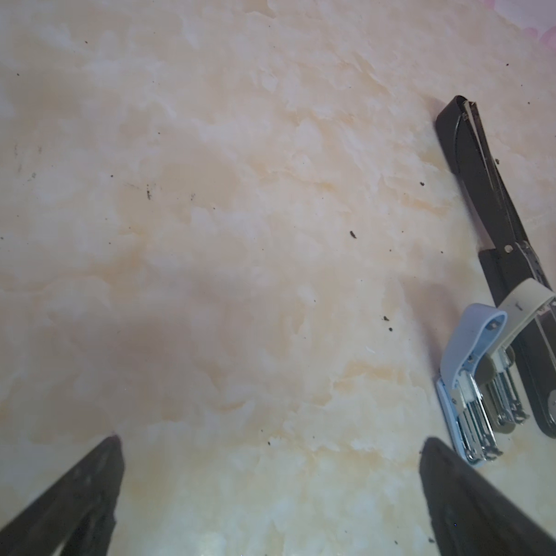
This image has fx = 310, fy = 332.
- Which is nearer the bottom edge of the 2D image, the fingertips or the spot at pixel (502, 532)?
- The spot at pixel (502, 532)
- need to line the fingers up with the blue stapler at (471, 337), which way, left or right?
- Right
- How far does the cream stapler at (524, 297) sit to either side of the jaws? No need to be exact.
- Right: 161 mm
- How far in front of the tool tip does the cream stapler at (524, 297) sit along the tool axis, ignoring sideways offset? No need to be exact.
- 103 mm
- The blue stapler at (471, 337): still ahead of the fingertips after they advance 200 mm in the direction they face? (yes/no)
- No
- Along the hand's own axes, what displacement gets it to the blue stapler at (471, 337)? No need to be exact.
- Right: 127 mm, then down: 29 mm, then forward: 92 mm
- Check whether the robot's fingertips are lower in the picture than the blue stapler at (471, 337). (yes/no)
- Yes
